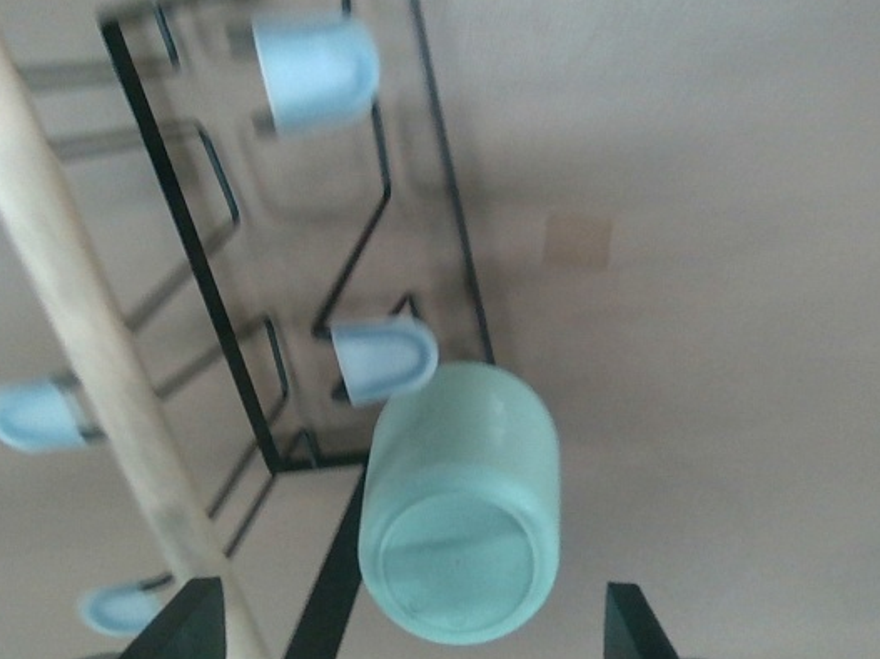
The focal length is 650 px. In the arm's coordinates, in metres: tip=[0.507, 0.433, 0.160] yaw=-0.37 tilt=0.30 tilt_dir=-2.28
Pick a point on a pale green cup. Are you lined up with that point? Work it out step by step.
Pale green cup: pixel (461, 504)
Spot straight below the gripper: (436, 521)
Gap right in the image ≈ 0.007 m
Gap up in the image ≈ 0.006 m
Image right, in the arm's axes = (cos(yaw), sin(yaw)) = (cos(-0.37), sin(-0.37)) = (0.932, -0.362)
Image up, in the arm's axes = (-sin(yaw), cos(yaw)) = (0.362, 0.932)
Move = gap right × image right + gap up × image up = 0.007 × (0.932, -0.362) + 0.006 × (0.362, 0.932) = (0.009, 0.003) m
Target = tip + move = (0.507, 0.433) + (0.009, 0.003) = (0.516, 0.436) m
Length of the move = √(0.009² + 0.003²) = 0.009 m
Lined up (within 0.02 m)? 0.009 < 0.02, so yes
